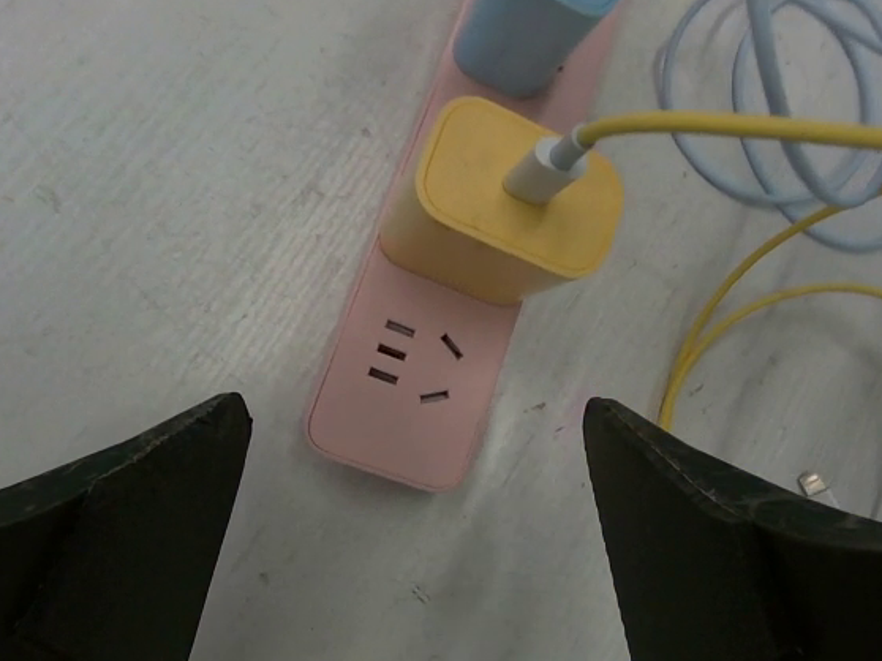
If this photo were rotated 180 degrees, which would then sit nearer the bottom edge, the socket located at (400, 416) or the yellow plug?
Answer: The yellow plug.
If the robot must leave behind whichever item appears nearer the bottom of the photo, which of the socket or the yellow plug does it take?
Answer: The yellow plug.
